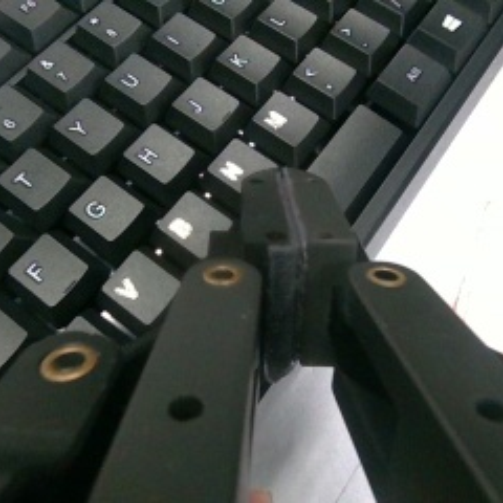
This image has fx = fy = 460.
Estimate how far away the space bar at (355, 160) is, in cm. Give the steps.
True span: about 1.5 cm
Edges: (330, 144), (379, 177)
Span in pixels = sqrt((379 - 330)^2 + (177 - 144)^2) = 59 px
Distance from the camera = focal length * true span / span in pixels = 460 * 1.5 / 59 = 11.7 cm
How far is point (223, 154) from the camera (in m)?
0.114
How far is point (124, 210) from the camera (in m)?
0.108
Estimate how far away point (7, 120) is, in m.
0.115
